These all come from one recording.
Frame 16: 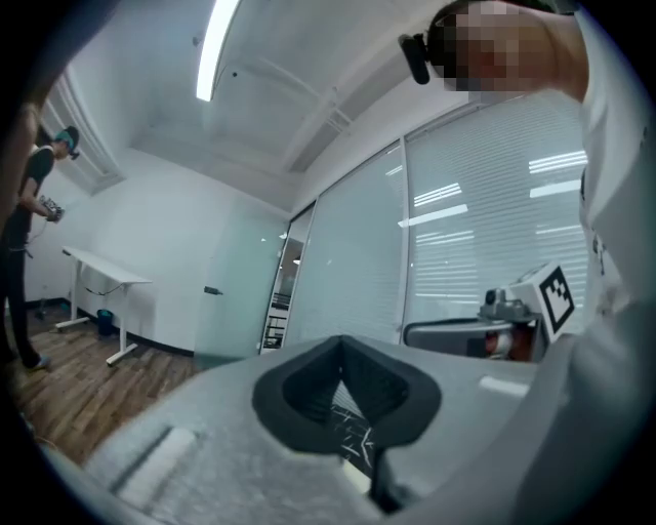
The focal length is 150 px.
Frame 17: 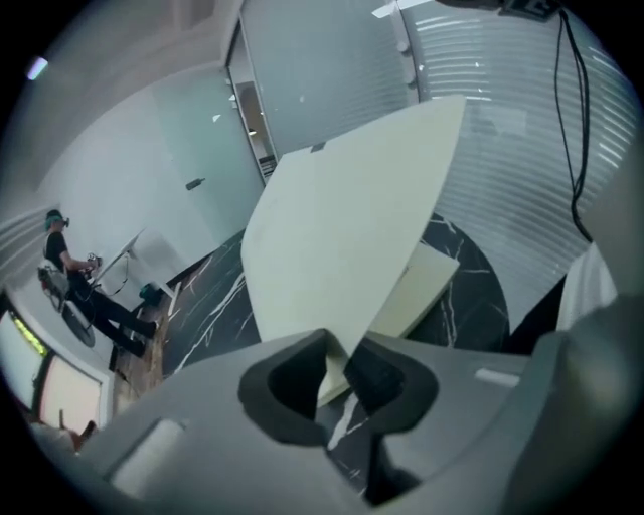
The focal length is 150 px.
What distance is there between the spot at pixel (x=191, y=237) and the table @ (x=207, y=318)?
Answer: 1.92 metres
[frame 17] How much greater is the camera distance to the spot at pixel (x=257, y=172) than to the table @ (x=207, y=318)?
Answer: 1.40 metres
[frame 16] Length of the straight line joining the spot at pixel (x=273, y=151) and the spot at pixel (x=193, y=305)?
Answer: 2.58 metres
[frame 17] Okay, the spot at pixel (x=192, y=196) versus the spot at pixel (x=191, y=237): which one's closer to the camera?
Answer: The spot at pixel (x=192, y=196)
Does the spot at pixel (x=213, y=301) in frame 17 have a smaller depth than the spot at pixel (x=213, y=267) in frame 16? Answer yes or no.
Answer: Yes
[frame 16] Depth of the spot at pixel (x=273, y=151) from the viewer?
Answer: 2.20 metres
